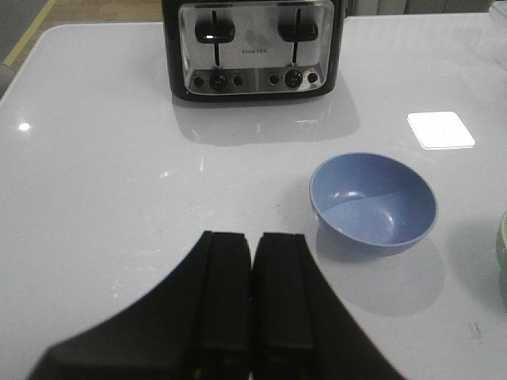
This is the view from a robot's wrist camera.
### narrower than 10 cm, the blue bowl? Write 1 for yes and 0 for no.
0

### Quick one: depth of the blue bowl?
47.9 cm

